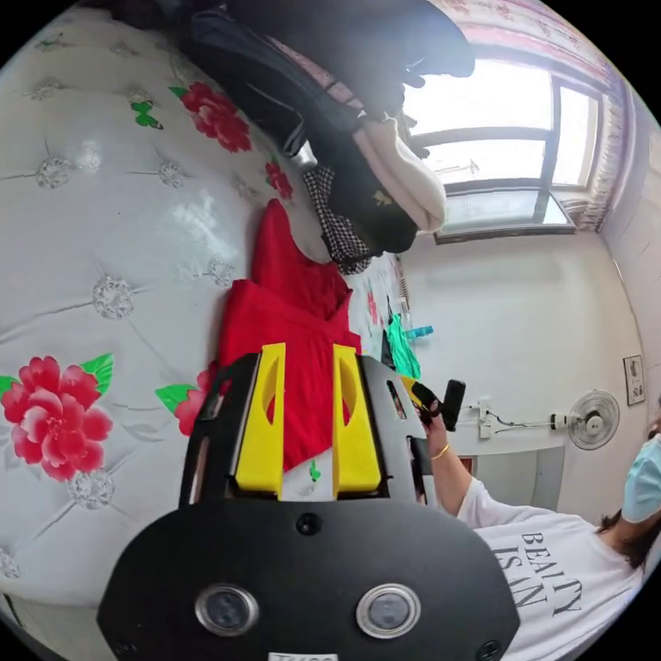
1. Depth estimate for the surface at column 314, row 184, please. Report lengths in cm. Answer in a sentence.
In this image, the depth of the surface at column 314, row 184 is roughly 50.4 centimeters.
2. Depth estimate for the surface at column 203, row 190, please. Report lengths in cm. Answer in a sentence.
In this image, the depth of the surface at column 203, row 190 is roughly 22.9 centimeters.
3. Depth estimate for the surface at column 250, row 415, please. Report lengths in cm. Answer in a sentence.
In this image, the depth of the surface at column 250, row 415 is roughly 7.6 centimeters.
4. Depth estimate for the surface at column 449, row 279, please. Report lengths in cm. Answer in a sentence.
In this image, the depth of the surface at column 449, row 279 is roughly 215.3 centimeters.
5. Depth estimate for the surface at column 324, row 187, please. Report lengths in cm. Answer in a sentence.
In this image, the depth of the surface at column 324, row 187 is roughly 48.7 centimeters.
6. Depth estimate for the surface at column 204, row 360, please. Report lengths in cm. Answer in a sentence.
In this image, the depth of the surface at column 204, row 360 is roughly 21.2 centimeters.
